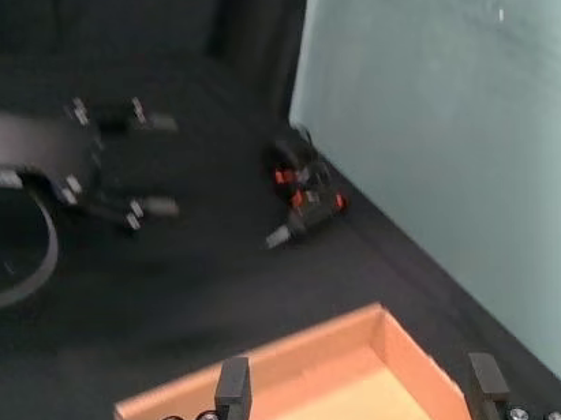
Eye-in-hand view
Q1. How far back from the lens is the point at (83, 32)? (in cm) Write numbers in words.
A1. eighty-four centimetres

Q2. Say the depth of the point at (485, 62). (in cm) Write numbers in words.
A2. seventy-five centimetres

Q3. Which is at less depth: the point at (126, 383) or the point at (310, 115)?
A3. the point at (126, 383)

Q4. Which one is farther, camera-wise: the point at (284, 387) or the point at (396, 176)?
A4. the point at (396, 176)

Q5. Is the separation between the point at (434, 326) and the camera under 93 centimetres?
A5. yes

